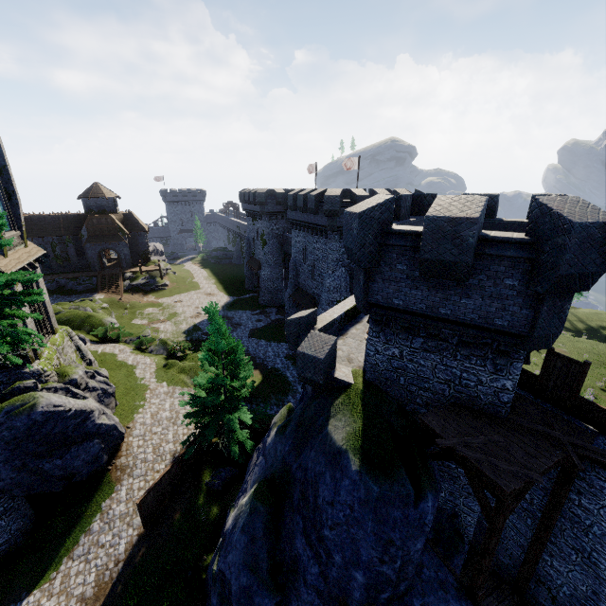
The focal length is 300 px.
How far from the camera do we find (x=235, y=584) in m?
12.4

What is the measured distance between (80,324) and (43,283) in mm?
14530

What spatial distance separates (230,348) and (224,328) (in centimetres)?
160

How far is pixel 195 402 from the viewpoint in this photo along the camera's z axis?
59.7 feet

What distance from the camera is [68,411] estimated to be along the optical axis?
15.7m

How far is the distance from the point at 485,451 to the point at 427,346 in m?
3.46

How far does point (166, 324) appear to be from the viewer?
4091cm

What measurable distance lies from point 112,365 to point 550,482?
102 ft

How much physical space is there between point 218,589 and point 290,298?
28.2 metres

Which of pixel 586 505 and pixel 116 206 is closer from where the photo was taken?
pixel 586 505

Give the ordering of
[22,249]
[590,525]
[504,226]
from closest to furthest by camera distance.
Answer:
[590,525], [504,226], [22,249]

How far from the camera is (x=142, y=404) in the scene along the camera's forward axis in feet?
74.8

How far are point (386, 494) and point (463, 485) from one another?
414 cm

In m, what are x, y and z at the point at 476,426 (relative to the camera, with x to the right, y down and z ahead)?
(5.47, 3.89, 9.55)

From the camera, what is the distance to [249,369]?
59.9 feet

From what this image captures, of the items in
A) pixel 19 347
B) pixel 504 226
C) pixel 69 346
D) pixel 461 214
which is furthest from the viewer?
pixel 69 346

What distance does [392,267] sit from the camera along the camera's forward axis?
10000 millimetres

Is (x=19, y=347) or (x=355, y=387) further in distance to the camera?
(x=19, y=347)

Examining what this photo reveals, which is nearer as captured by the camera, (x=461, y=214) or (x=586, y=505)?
(x=461, y=214)

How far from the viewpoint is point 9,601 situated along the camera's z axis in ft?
46.4

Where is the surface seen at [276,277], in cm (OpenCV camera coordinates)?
(-409, -394, 4756)

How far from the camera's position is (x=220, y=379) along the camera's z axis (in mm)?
17312

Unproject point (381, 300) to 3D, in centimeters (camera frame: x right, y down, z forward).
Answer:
(273, -8, 1059)
